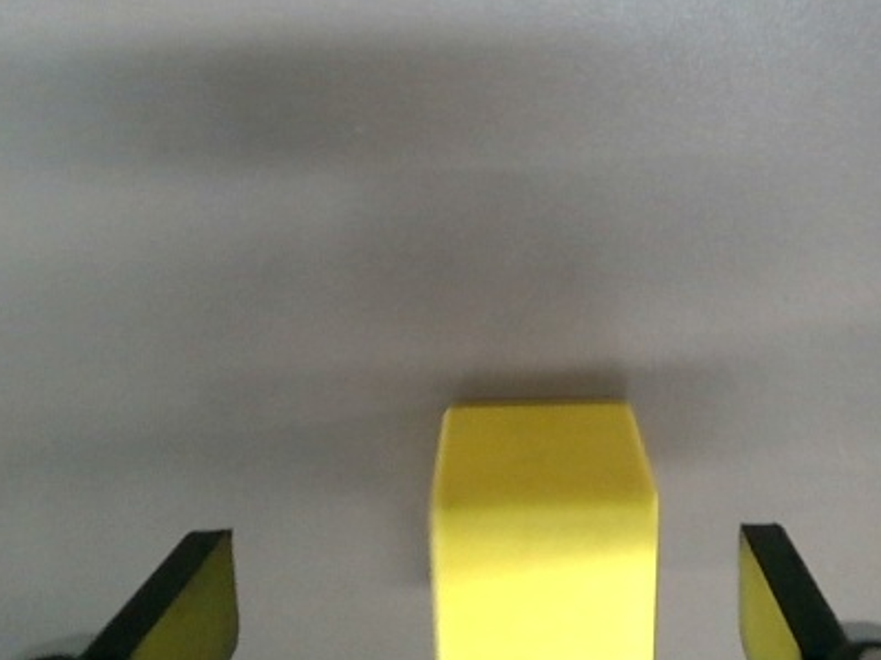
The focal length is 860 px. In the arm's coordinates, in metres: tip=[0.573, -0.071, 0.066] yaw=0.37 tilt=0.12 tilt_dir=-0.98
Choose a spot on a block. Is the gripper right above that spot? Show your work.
Block: at (544, 537)
Going straight down, the gripper lands at: (490, 471)
Error right in the image ≈ 0.012 m
Error up in the image ≈ -0.010 m
Image right, in the arm's axes = (cos(yaw), sin(yaw)) = (cos(0.37), sin(0.37)) = (0.932, 0.362)
Image up, in the arm's axes = (-sin(yaw), cos(yaw)) = (-0.362, 0.932)
Move = error right × image right + error up × image up = 0.012 × (0.932, 0.362) + (-0.010) × (-0.362, 0.932) = (0.015, -0.005) m
Goal = tip + move = (0.573, -0.071) + (0.015, -0.005) = (0.588, -0.076) m
Length of the move = √(0.015² + (-0.005)²) = 0.016 m
Lined up (within 0.02 m)? 0.016 < 0.02, so yes
